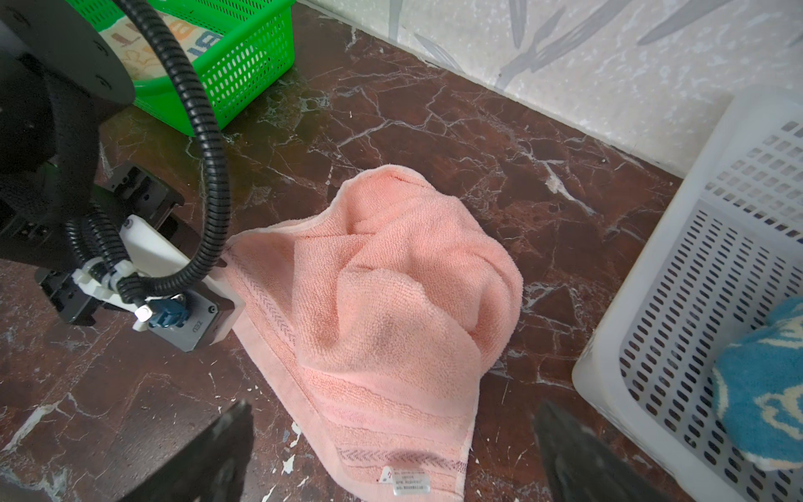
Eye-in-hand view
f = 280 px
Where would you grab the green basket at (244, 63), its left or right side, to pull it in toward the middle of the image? right
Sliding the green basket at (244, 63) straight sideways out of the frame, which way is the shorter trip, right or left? left
